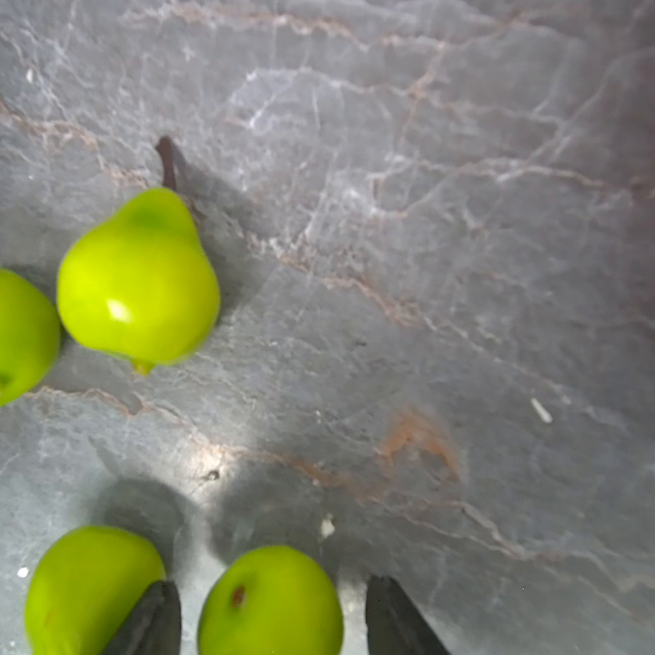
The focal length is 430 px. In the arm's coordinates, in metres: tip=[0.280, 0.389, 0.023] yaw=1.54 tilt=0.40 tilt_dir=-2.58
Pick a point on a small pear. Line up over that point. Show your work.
Small pear: pixel (138, 292)
Where the gripper would land: (275, 602)
Offset right in the image: about -0.023 m
Offset up in the image: about 0.063 m
Image right, in the arm's axes = (cos(yaw), sin(yaw)) = (cos(1.54), sin(1.54)) = (0.031, 1.000)
Image up, in the arm's axes = (-sin(yaw), cos(yaw)) = (-1.000, 0.031)
Move = offset right * image right + offset up * image up = -0.023 * (0.031, 1.000) + 0.063 * (-1.000, 0.031) = (-0.064, -0.021) m
New position = tip + move = (0.280, 0.389) + (-0.064, -0.021) = (0.216, 0.368) m
Length of the move = sqrt((-0.064)^2 + (-0.021)^2) = 0.067 m
Lined up to begin with (within 0.02 m)? 0.067 >= 0.02, so no
